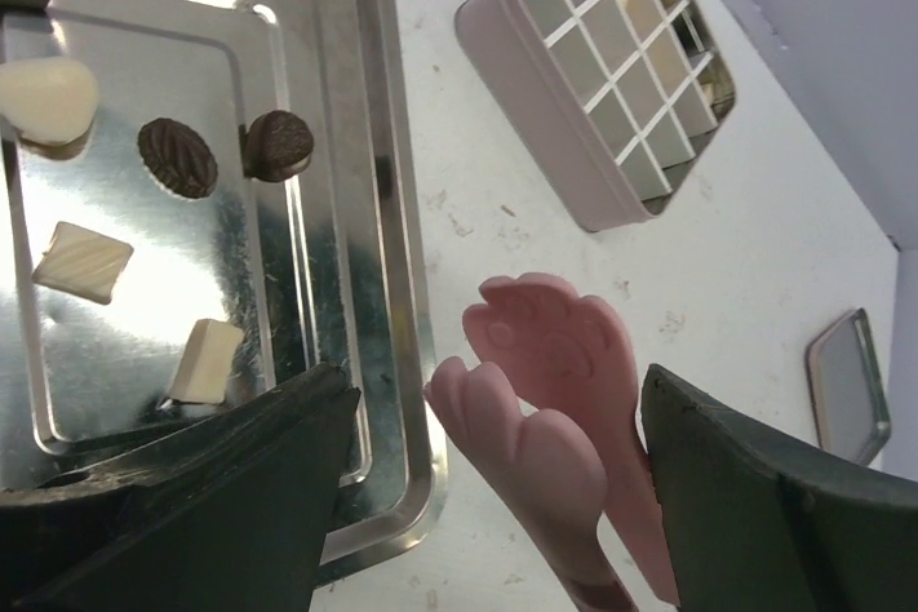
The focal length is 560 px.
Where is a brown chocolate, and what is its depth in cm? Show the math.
Location: (176, 153)
Endpoints: (157, 179), (200, 136)
Apparent span = √((200 - 157)² + (179 - 136)²) = 61 px
True span ≈ 2.6 cm
Distance from the camera = focal length · true span / apparent span = 560 · 2.6 / 61 = 23.9 cm
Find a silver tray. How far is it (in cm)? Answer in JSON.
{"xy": [274, 257], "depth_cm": 27.3}
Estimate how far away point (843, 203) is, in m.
0.739
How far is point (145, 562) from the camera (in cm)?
6.7
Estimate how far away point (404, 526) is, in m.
0.301
